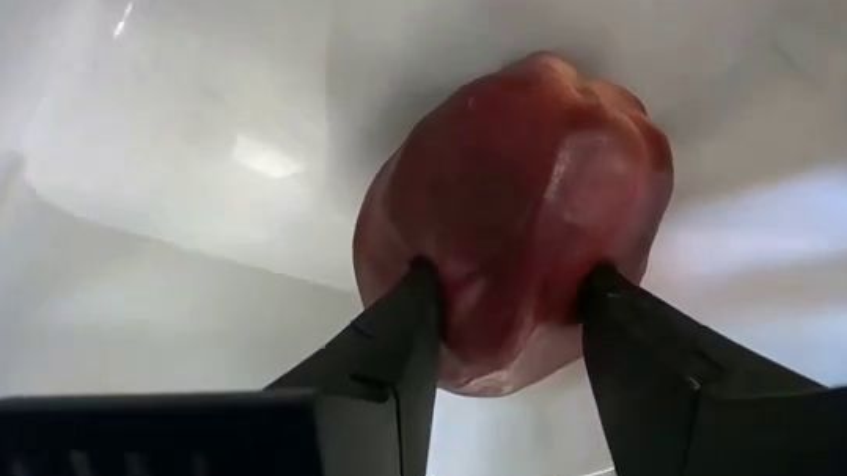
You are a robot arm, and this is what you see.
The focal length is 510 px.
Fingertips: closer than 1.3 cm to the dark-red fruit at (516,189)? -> nope
